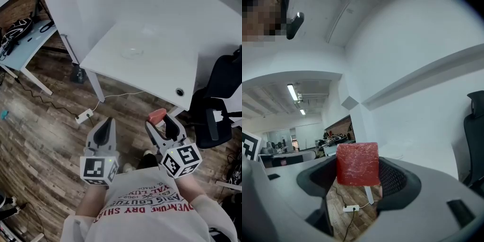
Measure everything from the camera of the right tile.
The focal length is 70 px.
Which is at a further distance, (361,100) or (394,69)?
(361,100)

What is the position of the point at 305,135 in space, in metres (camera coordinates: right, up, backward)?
(-4.227, -1.110, -4.365)

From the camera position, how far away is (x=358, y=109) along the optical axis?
1.184 metres

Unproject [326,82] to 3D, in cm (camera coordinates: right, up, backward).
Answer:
(-142.1, 151.9, -244.0)

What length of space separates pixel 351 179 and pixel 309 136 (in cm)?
603.8

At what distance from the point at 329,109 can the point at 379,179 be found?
132.60 inches

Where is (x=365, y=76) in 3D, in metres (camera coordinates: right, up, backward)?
(0.037, 0.678, -0.968)

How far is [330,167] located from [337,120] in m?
2.398

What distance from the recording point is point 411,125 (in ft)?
2.422

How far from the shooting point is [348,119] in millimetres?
1995

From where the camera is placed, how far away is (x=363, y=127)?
3.751 ft

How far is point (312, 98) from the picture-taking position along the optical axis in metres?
2.704

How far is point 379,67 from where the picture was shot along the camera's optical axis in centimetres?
74.7

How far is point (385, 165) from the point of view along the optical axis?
0.249 ft

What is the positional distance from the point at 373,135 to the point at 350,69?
1307 millimetres

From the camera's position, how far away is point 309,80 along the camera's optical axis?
1895 millimetres

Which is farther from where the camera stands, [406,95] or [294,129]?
[294,129]

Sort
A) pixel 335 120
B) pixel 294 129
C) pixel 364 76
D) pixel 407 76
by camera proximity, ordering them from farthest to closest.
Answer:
pixel 294 129, pixel 335 120, pixel 364 76, pixel 407 76

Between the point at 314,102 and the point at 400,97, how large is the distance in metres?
4.377

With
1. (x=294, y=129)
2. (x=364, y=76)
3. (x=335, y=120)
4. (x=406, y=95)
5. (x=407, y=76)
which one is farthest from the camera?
(x=294, y=129)

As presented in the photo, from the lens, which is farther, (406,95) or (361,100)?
(361,100)

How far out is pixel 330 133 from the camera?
3710mm

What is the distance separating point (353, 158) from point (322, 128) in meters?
5.945
